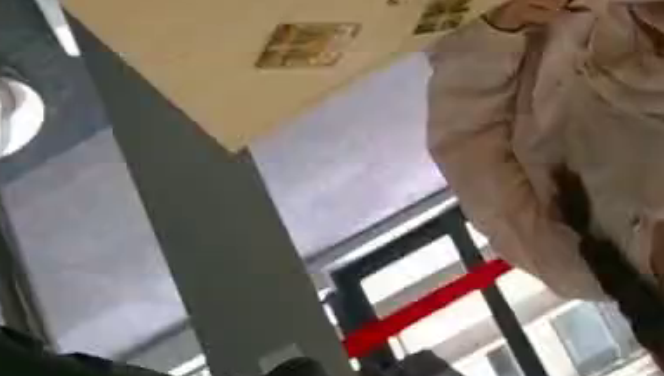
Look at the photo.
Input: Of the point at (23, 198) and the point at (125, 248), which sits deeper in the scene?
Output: the point at (125, 248)
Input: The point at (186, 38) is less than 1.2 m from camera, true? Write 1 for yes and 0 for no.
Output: 1
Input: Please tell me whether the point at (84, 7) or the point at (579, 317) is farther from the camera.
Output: the point at (579, 317)
